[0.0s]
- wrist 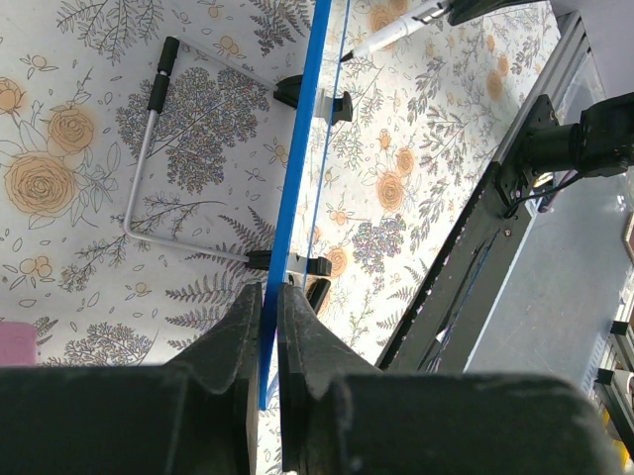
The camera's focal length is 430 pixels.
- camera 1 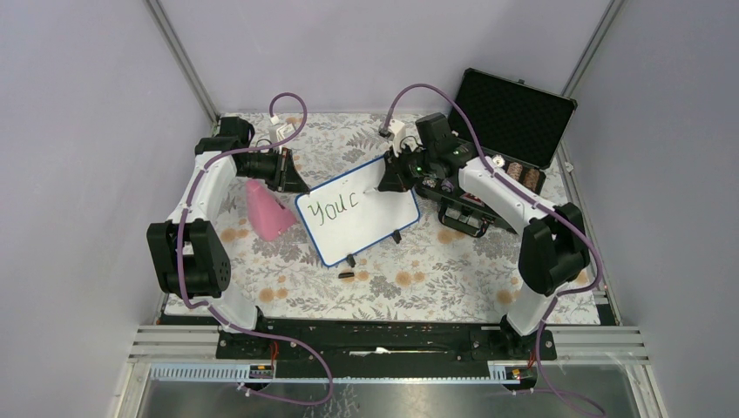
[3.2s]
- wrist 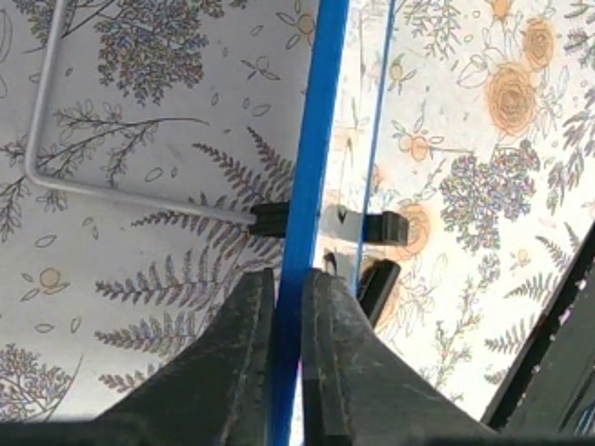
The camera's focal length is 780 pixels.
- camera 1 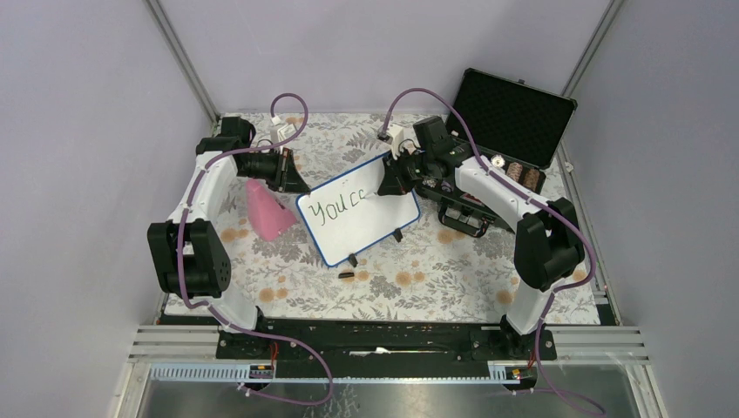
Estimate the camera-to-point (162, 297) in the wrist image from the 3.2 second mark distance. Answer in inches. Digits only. 13.0
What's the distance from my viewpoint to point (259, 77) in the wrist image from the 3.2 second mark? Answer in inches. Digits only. 13.9
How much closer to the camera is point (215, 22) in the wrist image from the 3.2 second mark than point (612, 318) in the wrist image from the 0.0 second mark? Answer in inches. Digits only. 21.6
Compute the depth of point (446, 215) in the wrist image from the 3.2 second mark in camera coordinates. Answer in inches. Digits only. 16.6
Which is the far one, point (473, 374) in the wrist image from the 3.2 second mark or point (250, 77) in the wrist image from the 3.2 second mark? point (473, 374) in the wrist image from the 3.2 second mark
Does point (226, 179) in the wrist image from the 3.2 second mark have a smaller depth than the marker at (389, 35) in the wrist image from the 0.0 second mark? No
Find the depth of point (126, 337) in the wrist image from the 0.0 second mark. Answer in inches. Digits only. 11.2
